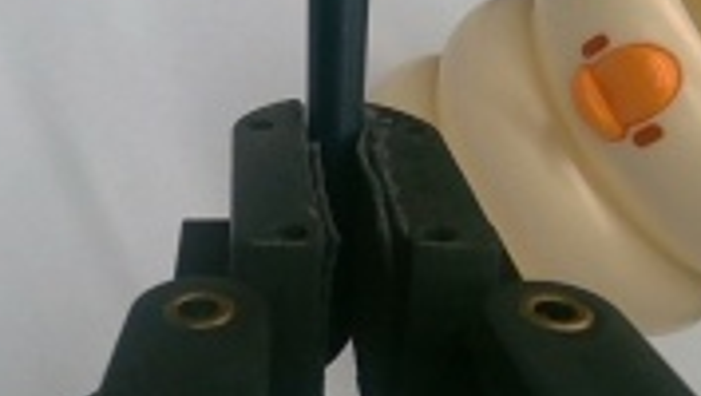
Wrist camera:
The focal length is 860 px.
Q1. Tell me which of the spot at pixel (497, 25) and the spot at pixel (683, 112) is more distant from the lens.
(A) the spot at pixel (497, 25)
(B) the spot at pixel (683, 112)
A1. A

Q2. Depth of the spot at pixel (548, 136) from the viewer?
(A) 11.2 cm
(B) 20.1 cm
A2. B

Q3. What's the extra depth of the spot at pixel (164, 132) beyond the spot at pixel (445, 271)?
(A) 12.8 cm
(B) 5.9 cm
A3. A

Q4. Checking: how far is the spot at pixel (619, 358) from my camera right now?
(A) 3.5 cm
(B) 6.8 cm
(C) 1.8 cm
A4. B

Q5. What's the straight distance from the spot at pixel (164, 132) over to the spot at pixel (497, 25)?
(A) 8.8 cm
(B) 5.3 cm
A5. A

